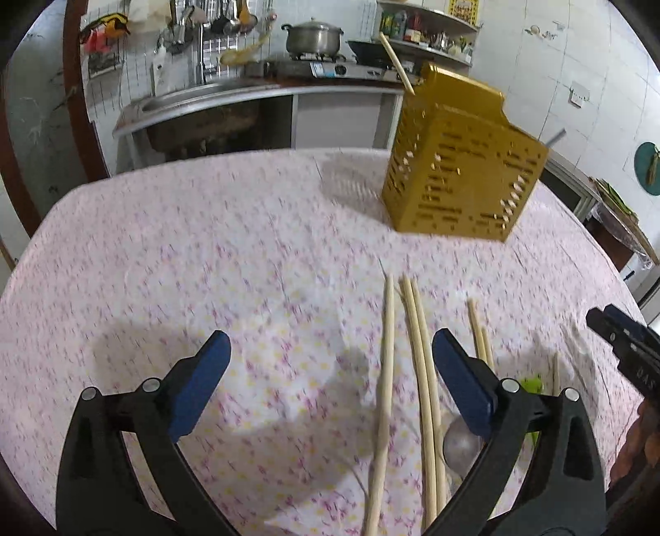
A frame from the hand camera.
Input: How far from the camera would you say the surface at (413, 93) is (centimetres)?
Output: Approx. 18.6 centimetres
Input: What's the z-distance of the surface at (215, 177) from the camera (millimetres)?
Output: Approx. 280 millimetres
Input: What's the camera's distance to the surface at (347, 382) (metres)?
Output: Approx. 0.141 metres
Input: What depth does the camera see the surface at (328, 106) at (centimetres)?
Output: Approx. 92.3 centimetres
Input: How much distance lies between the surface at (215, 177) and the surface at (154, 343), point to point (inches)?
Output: Approx. 8.5 inches
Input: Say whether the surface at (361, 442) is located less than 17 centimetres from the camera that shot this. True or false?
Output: True
